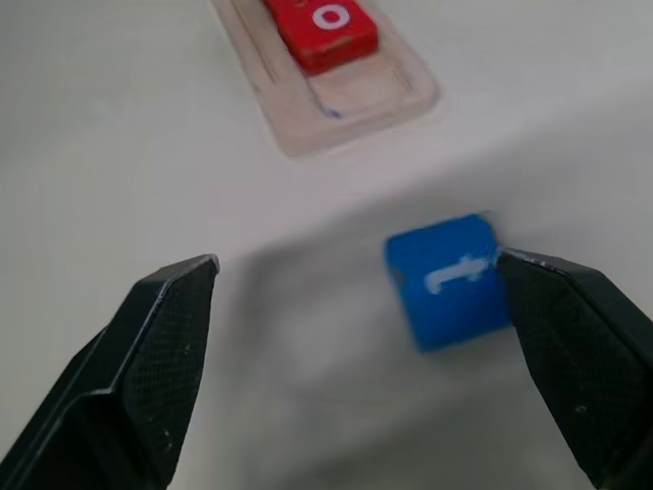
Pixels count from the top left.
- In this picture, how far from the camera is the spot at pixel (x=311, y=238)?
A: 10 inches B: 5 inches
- B: 5 inches
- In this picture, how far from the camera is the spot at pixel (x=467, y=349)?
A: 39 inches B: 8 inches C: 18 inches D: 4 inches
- D: 4 inches
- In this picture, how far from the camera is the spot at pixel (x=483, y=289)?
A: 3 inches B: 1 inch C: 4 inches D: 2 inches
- C: 4 inches
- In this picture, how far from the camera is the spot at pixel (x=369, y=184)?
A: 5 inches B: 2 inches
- A: 5 inches
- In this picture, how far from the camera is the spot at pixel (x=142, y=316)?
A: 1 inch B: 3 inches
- B: 3 inches
